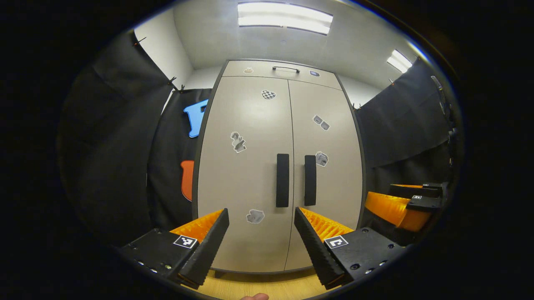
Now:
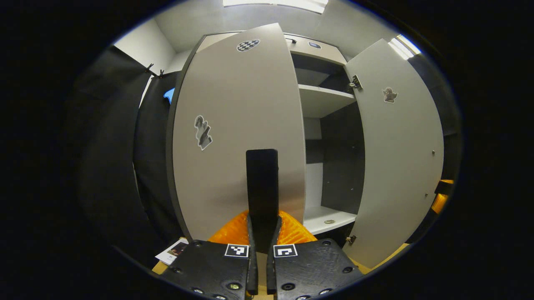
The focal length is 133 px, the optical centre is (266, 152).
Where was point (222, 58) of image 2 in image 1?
[246, 86]
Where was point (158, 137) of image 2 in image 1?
[175, 146]
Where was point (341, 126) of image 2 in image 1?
hidden
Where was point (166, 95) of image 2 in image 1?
[186, 110]
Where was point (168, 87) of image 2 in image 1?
[188, 103]
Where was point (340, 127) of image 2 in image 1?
hidden
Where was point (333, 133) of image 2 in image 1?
hidden
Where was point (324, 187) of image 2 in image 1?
hidden
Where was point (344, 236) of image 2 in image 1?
hidden
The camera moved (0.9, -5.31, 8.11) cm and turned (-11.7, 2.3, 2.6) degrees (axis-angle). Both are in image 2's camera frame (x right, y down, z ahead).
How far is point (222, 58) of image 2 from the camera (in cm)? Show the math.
In image 1: (246, 86)
Lens distortion: too large to triangulate
Depth ≈ 18.1 cm
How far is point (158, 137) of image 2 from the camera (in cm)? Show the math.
In image 1: (175, 146)
Lens distortion: too large to triangulate
Depth ≈ 54.2 cm
